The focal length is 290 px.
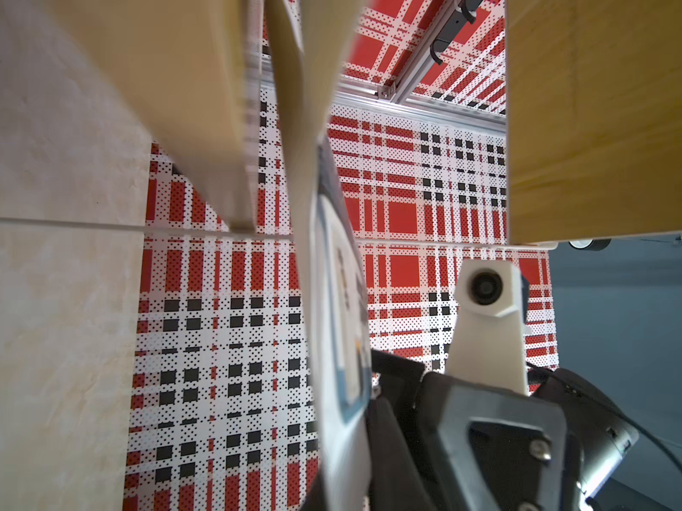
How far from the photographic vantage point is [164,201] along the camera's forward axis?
52.4cm

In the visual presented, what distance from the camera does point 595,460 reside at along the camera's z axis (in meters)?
0.165

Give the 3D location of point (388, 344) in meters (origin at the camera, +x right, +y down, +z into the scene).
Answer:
(0.103, 0.175, 0.600)

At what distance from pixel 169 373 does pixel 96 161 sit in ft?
1.074

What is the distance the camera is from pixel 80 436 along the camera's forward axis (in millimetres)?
307

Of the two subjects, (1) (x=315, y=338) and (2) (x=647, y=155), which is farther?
(2) (x=647, y=155)

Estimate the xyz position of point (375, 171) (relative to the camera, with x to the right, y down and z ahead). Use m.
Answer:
(0.080, -0.176, 0.637)

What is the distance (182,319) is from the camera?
0.510 m

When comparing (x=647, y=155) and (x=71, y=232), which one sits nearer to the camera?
(x=647, y=155)

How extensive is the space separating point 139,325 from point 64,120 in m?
0.324

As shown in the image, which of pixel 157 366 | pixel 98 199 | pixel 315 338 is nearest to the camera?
pixel 315 338

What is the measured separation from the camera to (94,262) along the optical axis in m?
0.320

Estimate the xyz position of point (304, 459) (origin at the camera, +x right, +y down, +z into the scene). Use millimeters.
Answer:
(-64, 349, 535)

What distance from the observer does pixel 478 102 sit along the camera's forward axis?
2.164ft

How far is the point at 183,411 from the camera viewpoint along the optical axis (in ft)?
1.630

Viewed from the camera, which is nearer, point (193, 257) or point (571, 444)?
point (571, 444)

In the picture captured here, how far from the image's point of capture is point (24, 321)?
234 millimetres

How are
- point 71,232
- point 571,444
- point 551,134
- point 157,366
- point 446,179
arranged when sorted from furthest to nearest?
point 446,179
point 157,366
point 71,232
point 551,134
point 571,444

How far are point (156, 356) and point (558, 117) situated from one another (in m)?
0.591

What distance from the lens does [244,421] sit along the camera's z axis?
1.699 ft

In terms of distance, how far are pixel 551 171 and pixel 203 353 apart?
21.28 inches

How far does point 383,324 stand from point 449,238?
9.89 inches
